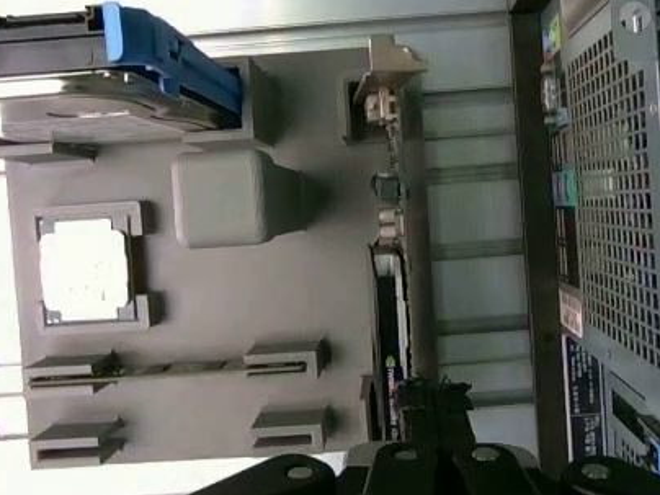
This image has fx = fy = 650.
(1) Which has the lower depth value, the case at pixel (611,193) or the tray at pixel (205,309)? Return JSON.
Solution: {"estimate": "case"}
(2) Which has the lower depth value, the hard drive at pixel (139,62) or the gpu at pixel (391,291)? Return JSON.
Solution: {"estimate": "hard drive"}
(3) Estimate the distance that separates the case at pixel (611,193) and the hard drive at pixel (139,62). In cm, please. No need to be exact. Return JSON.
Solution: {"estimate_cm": 16}
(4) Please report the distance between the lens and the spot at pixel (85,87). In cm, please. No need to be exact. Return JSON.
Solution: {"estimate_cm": 20}
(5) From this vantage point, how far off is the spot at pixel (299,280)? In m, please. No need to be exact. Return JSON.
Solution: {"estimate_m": 0.33}
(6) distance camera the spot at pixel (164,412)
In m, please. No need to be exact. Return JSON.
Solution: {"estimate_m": 0.35}
